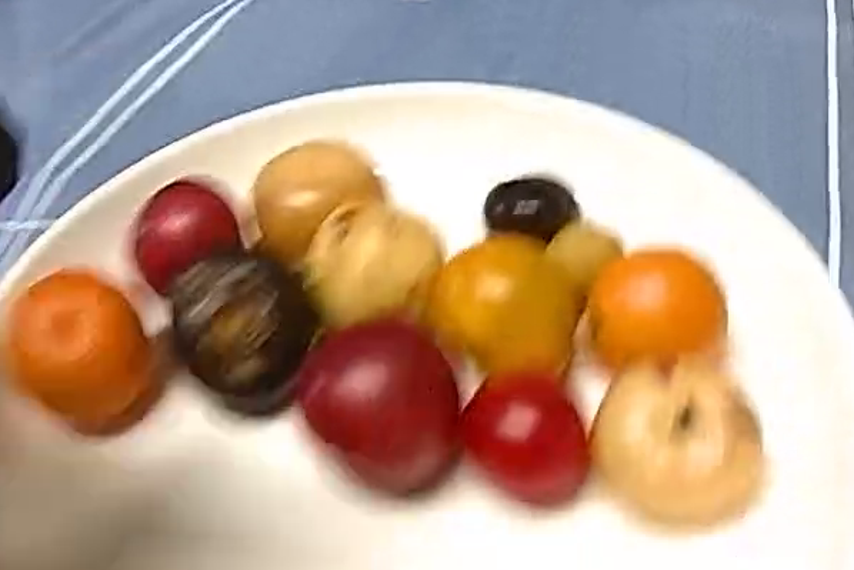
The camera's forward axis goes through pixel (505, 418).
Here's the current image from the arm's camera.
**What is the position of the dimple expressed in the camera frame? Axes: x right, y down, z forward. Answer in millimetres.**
(42, 11, 201)

